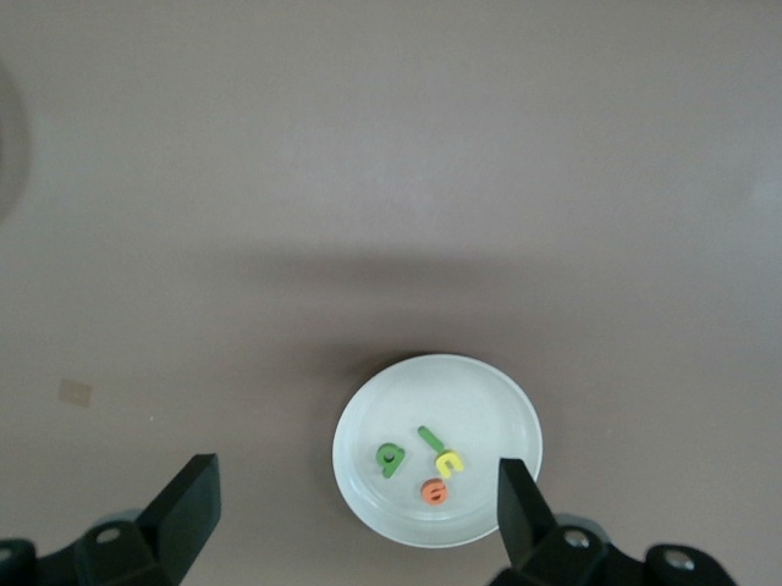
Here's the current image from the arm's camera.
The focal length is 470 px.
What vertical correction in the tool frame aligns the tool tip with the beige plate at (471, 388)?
The TCP, moving up or down in gripper coordinates to center on the beige plate at (471, 388), needs to go 6.5 cm down.
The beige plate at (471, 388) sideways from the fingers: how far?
In the left-right direction, the beige plate at (471, 388) is displaced from the claw by 8.8 cm right.
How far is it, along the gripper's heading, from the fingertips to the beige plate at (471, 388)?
The approach-axis offset between the TCP and the beige plate at (471, 388) is 28.7 cm.
